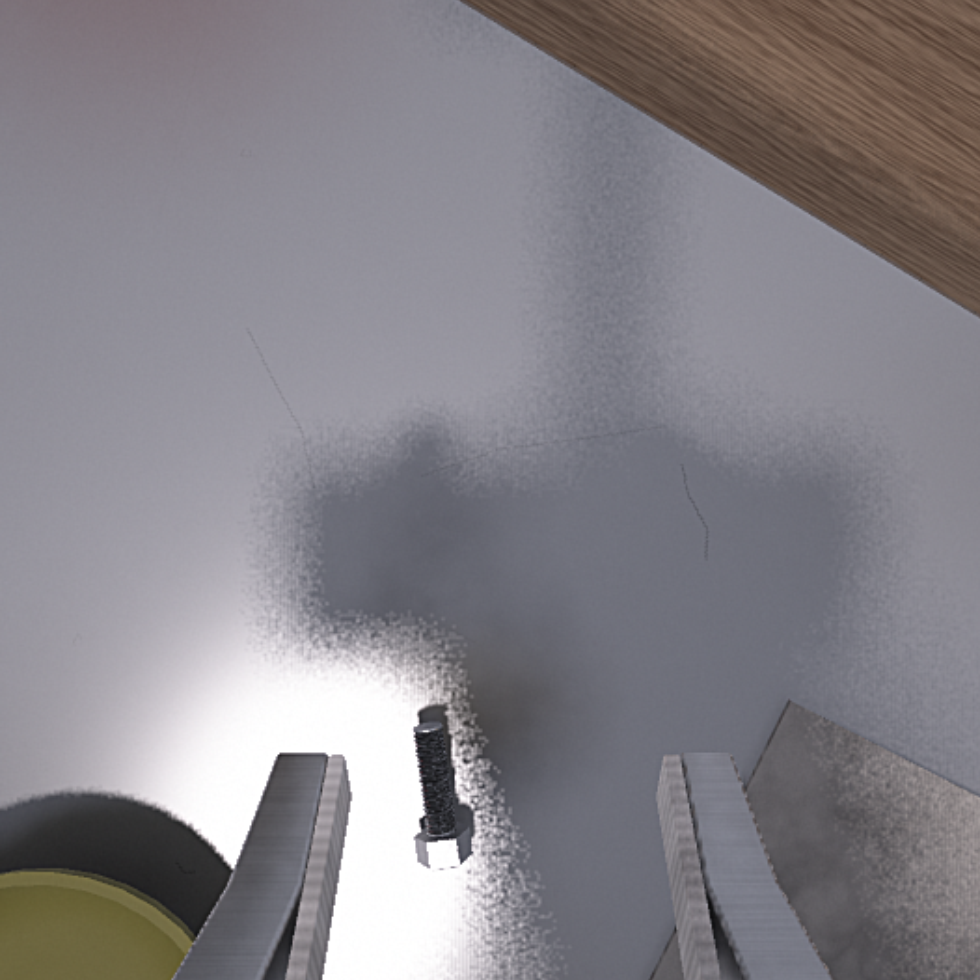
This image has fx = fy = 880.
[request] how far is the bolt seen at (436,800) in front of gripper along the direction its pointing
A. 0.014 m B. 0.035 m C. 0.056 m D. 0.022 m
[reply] C
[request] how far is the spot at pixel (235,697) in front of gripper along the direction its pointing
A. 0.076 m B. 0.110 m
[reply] A
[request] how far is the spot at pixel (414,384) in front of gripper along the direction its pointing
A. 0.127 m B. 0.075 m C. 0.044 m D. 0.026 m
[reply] A
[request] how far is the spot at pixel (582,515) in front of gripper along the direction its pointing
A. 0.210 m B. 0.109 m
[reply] B
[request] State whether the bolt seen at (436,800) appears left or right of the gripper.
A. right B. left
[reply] B
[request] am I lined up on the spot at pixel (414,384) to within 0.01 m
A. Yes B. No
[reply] B
